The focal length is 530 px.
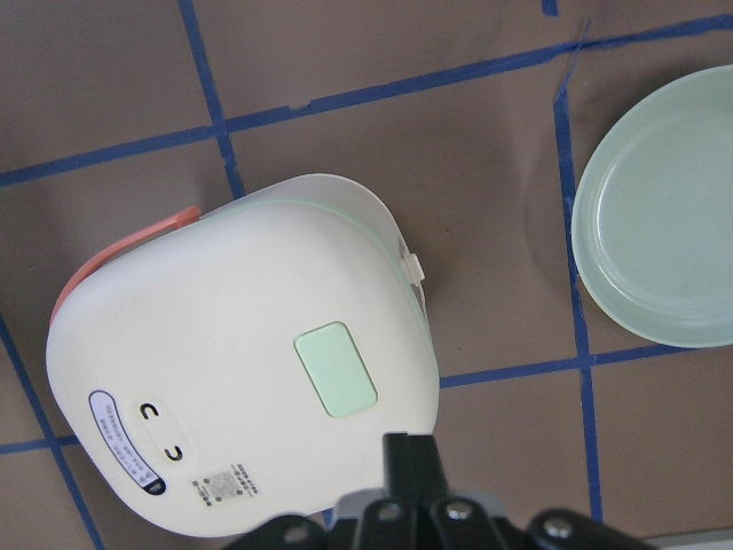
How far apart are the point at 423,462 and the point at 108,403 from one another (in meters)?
0.181

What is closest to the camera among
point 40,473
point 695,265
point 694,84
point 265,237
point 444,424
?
point 265,237

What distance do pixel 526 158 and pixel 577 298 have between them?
0.118 meters

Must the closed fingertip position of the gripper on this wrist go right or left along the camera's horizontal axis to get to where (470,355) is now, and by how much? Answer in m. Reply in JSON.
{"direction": "right", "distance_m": 0.069}

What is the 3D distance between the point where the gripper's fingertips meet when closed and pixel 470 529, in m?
0.054

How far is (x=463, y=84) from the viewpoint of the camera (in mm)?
371

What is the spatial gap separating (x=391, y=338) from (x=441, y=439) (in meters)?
0.254

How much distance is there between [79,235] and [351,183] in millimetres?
236

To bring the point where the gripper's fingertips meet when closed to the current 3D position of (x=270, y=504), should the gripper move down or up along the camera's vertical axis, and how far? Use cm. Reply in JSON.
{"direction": "down", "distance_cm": 5.8}

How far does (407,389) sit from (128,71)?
0.308m

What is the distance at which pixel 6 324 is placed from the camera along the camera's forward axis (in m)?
0.459

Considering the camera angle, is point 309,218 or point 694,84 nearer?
point 309,218

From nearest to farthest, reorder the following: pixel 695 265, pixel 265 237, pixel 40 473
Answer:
pixel 265 237
pixel 695 265
pixel 40 473

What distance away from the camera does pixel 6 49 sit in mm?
382

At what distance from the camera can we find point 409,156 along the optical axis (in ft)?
1.275

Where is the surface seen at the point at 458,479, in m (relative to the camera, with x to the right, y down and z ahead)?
(0.076, 0.187, 0.475)

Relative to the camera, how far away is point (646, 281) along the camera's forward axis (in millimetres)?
397

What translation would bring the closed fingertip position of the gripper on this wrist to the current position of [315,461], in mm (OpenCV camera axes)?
(-39, 32, 98)

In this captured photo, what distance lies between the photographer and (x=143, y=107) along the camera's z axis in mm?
390

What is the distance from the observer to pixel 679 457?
0.453 m

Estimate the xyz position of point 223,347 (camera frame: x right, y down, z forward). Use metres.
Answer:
(-0.068, 0.034, 0.239)

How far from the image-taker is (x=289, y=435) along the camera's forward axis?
0.253 metres

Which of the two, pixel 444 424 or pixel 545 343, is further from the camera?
pixel 444 424

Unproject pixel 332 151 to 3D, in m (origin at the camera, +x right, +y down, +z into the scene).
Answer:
(-0.030, -0.088, 0.391)

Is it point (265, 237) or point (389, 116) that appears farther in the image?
point (389, 116)

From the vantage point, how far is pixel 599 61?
1.184 feet

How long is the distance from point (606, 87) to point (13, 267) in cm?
48.4
